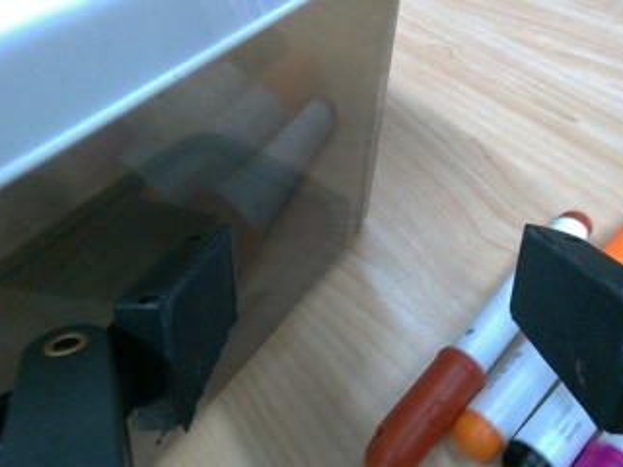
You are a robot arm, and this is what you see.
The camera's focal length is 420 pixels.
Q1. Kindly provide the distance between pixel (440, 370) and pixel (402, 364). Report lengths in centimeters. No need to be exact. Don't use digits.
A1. Two centimetres.

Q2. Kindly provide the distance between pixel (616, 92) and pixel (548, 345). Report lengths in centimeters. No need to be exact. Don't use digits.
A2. Twenty-four centimetres.

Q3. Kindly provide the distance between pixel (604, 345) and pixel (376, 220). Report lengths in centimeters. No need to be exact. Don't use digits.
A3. Thirteen centimetres.

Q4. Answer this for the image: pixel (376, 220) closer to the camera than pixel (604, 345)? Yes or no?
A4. No.

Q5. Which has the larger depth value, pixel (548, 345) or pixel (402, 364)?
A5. Pixel (402, 364).

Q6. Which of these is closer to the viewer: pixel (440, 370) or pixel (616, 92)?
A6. Pixel (440, 370).

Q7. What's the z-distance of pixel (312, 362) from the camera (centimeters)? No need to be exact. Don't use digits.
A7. Sixteen centimetres.

